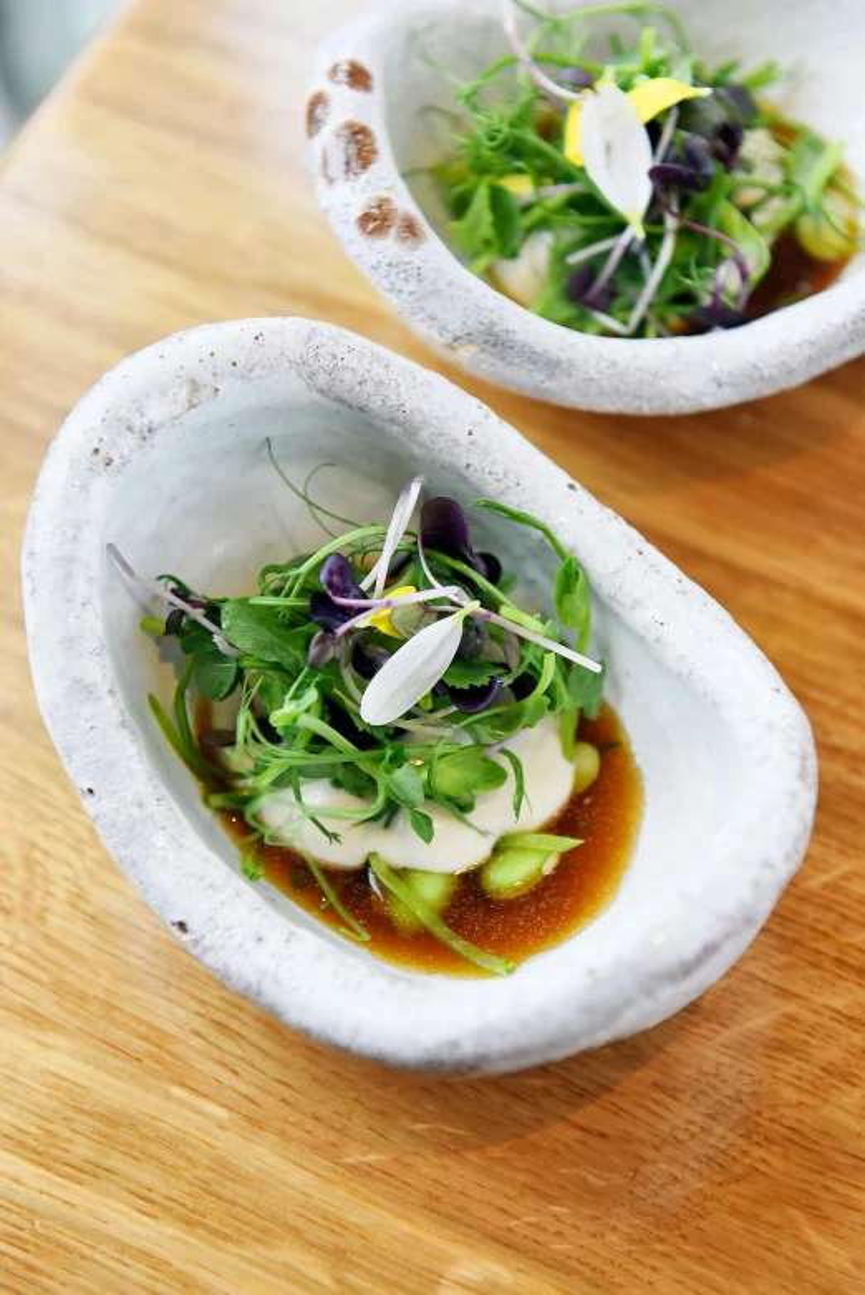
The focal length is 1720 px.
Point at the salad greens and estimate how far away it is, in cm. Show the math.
Position in the image: (383, 689)
Opposite edges: (149, 699), (597, 694)
Size in the image = √((597 − 149)² + (699 − 694)²) = 448 px
Real size ≈ 8.2 cm
Distance = focal length × real size ÷ size in the image = 1720 × 8.2 ÷ 448 = 31.5 cm
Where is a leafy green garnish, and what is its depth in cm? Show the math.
Position in the image: (438, 923)
Opposite edges: (370, 865), (509, 974)
Size in the image = √((509 − 370)² + (974 − 865)²) = 177 px
Real size ≈ 3.3 cm
Distance = focal length × real size ÷ size in the image = 1720 × 3.3 ÷ 177 = 32.1 cm
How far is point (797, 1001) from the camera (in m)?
0.34
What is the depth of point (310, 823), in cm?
32.4
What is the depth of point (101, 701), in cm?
29.4
